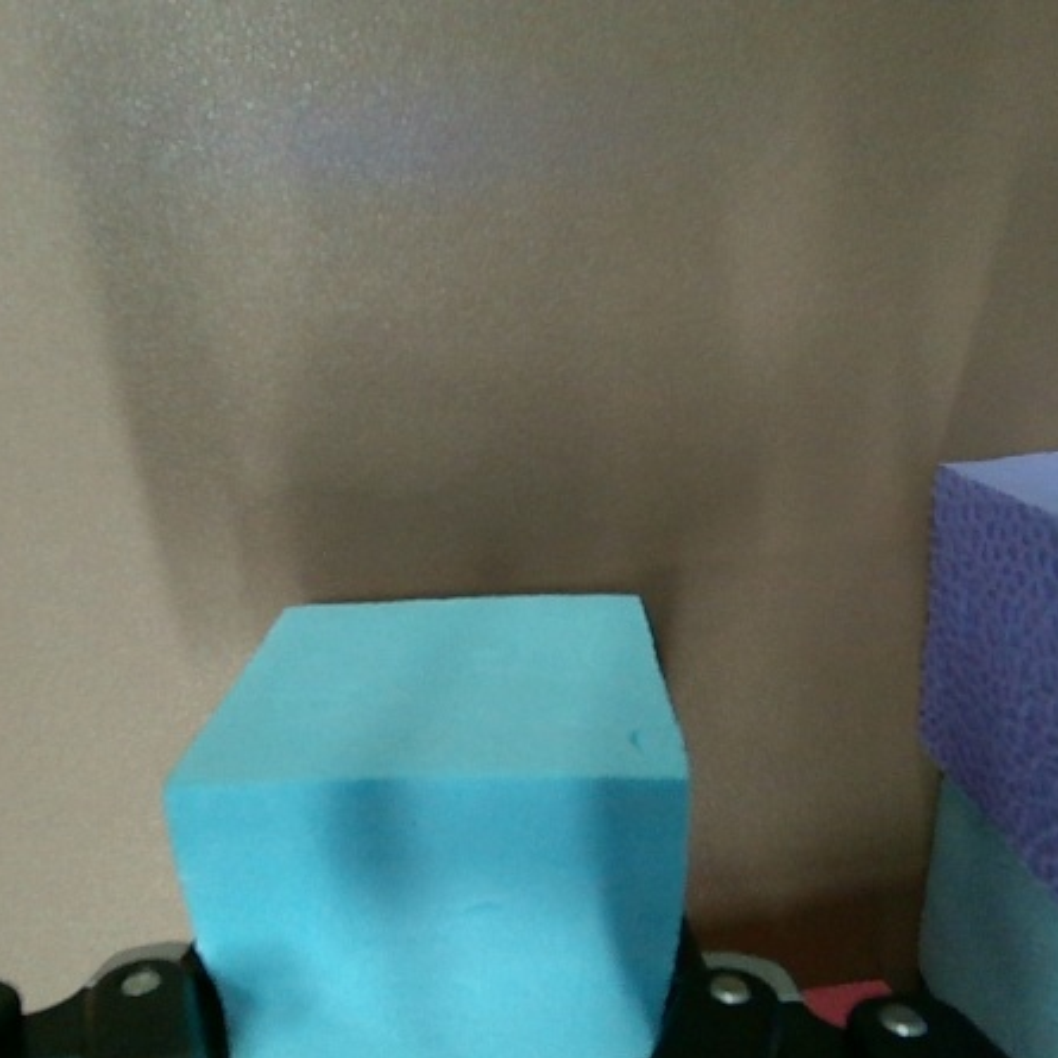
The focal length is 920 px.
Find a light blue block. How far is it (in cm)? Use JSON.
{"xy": [429, 802], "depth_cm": 10.5}
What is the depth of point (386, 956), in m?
0.113
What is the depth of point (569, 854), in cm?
10.8
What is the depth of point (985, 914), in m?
0.172
